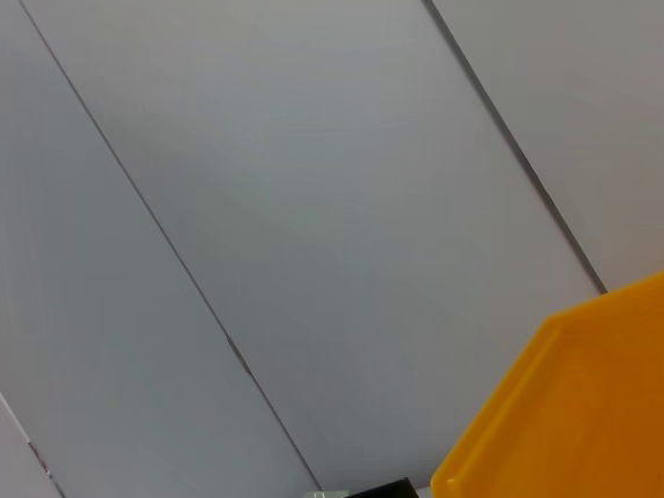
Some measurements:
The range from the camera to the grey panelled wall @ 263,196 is 65.5 centimetres.
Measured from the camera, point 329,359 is 68.4 centimetres away.
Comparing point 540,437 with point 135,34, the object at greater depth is point 135,34.
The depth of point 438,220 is 56.4 centimetres.
